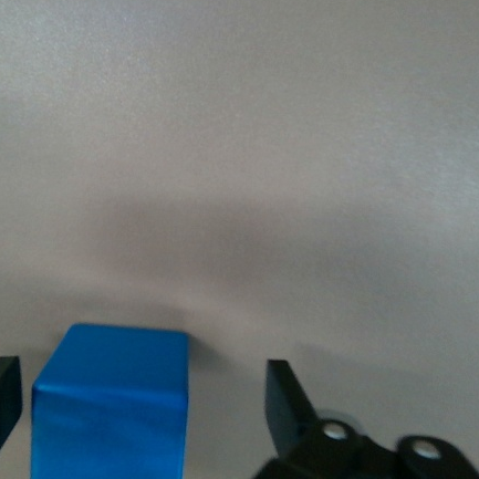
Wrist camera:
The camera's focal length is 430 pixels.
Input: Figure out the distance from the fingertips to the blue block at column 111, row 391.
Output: 3.3 cm, roughly.
